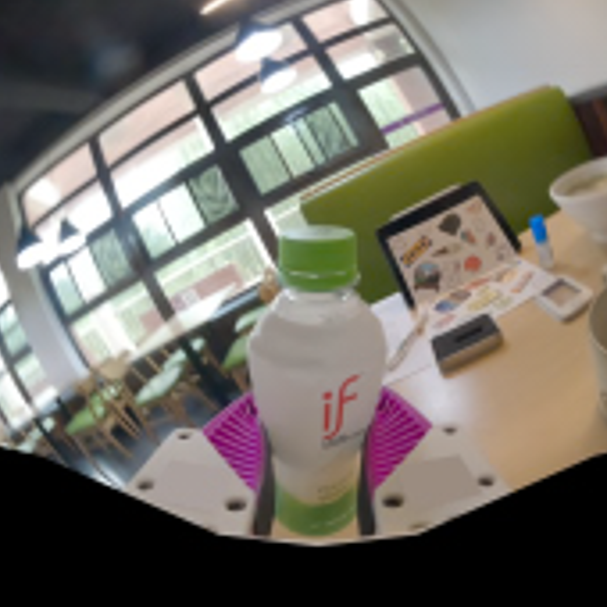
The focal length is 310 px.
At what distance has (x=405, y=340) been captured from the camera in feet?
1.521

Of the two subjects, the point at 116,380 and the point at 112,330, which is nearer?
the point at 116,380

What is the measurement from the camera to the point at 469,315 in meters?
0.422

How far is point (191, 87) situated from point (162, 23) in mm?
934

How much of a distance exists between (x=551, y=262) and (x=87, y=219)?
3.996 metres

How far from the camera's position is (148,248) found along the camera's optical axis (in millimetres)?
3116

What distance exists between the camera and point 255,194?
3.025 metres

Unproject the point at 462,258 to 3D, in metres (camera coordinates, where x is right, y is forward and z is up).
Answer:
(0.296, 0.526, 0.077)

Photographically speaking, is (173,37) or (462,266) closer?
(462,266)

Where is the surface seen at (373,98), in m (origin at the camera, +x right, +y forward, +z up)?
(0.737, 2.767, 2.180)

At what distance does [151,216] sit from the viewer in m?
3.031

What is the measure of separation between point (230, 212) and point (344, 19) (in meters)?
2.692

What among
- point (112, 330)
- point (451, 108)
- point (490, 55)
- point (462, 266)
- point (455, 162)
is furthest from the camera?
point (112, 330)

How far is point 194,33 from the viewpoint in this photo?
2.192 m

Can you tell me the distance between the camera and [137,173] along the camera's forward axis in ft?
9.571

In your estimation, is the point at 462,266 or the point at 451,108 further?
the point at 451,108

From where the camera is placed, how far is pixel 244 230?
312.4cm

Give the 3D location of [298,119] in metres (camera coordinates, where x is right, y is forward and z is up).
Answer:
(-0.074, 2.835, 1.886)

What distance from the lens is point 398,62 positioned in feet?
8.576

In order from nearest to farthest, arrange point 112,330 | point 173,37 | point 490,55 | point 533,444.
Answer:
point 533,444, point 490,55, point 173,37, point 112,330

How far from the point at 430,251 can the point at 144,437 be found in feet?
9.195

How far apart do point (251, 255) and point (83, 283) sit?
219.2cm

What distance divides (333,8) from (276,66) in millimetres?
1728
